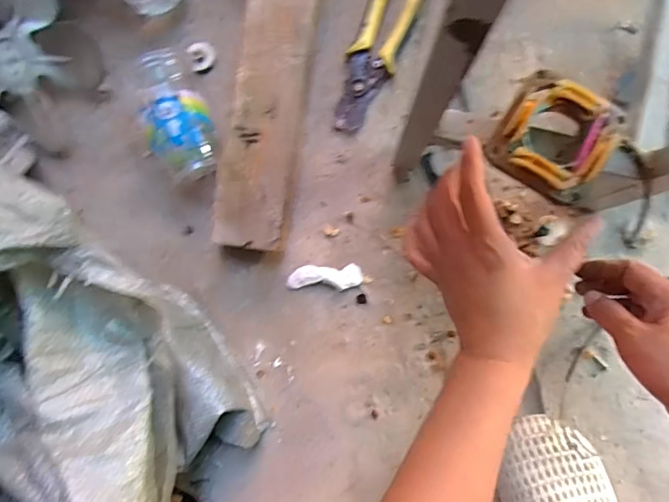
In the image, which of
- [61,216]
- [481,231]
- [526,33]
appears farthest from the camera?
[526,33]

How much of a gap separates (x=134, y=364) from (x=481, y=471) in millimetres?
279

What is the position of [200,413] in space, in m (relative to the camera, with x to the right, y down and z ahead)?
(-0.122, 0.148, 0.449)

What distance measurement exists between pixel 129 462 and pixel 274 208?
0.245 metres

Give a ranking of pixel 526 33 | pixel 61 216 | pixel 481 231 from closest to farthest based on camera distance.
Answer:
pixel 481 231 < pixel 61 216 < pixel 526 33

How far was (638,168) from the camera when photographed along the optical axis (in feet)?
1.253

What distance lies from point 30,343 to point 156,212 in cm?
20.1

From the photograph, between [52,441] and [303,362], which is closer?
[52,441]

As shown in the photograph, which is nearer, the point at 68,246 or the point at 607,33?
the point at 68,246

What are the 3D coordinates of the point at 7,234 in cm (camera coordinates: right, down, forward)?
(-22.3, -1.1, 33.6)

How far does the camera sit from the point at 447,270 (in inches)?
14.46

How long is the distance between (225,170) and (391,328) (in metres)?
0.237

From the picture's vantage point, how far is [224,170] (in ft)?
1.582

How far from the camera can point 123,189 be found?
0.526m

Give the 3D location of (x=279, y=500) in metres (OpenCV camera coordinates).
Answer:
(-0.058, 0.263, 0.518)

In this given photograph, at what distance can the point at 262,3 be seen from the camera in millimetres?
479

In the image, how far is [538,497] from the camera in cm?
45.3

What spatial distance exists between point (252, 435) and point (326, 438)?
0.266 ft

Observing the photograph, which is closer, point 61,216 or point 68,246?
point 68,246

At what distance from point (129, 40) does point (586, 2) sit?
0.485 meters

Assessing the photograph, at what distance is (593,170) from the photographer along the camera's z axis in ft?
1.183

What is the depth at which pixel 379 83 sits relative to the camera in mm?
512

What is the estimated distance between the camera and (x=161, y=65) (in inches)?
18.47
